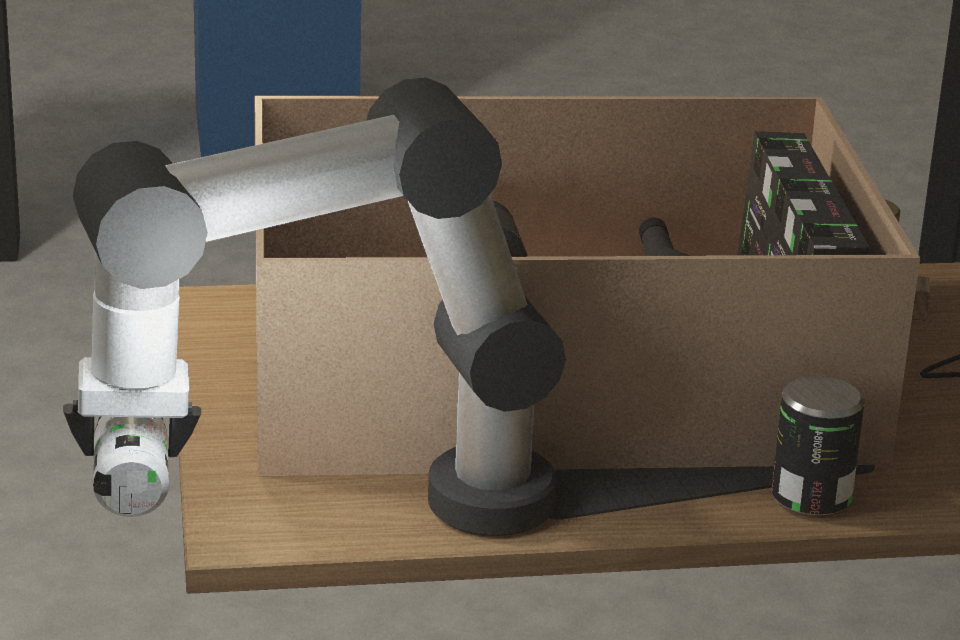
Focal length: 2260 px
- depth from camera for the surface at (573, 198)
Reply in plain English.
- That's 2.42 meters.
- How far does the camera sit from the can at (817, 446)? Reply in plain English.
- About 2.02 meters.
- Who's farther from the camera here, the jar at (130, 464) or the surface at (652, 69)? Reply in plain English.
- The surface at (652, 69) lies farther out.
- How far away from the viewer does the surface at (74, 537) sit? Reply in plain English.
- That's 3.27 meters.
